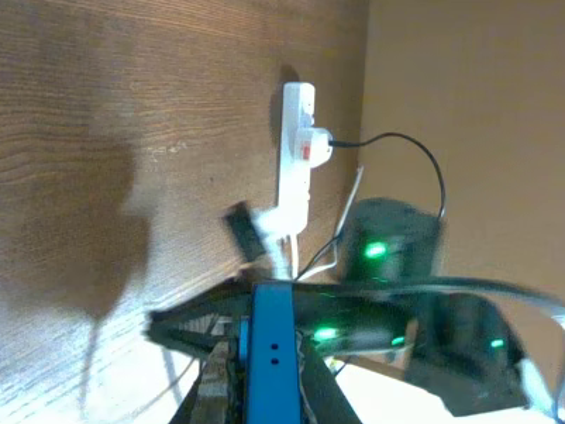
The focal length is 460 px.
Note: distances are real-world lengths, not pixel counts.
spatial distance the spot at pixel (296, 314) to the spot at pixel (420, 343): 94 millimeters
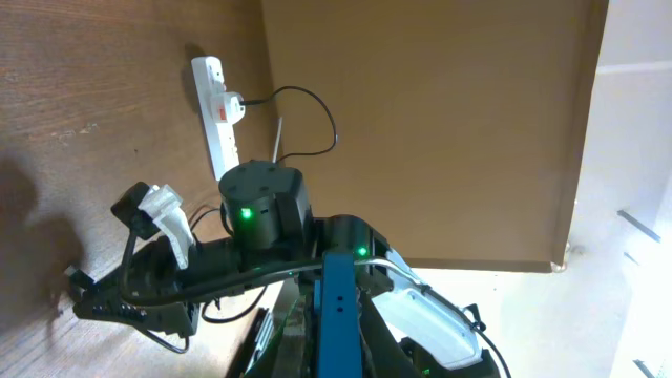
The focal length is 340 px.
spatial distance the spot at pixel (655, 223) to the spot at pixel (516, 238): 2137 millimeters
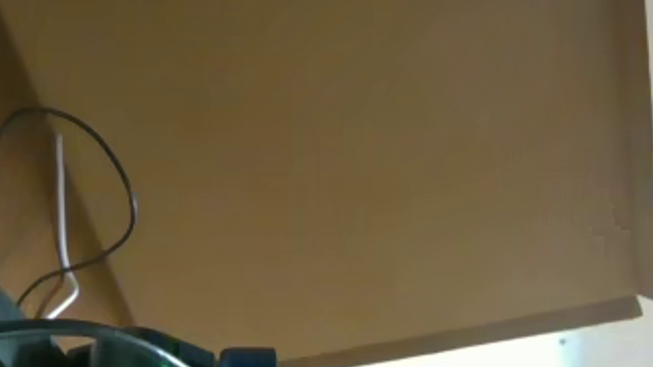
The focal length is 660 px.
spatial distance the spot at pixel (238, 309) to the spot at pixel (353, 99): 372 millimeters
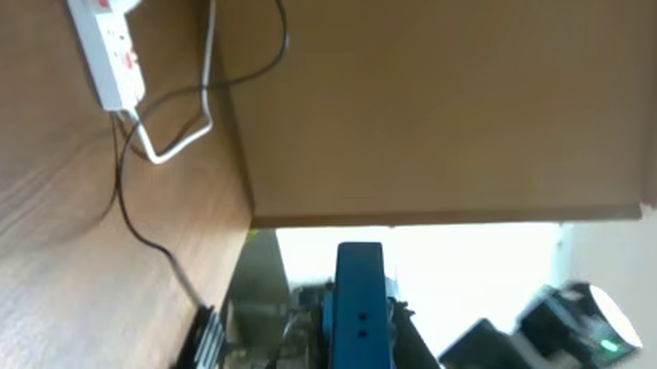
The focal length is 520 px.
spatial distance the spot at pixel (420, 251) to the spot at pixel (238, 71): 2239 millimeters
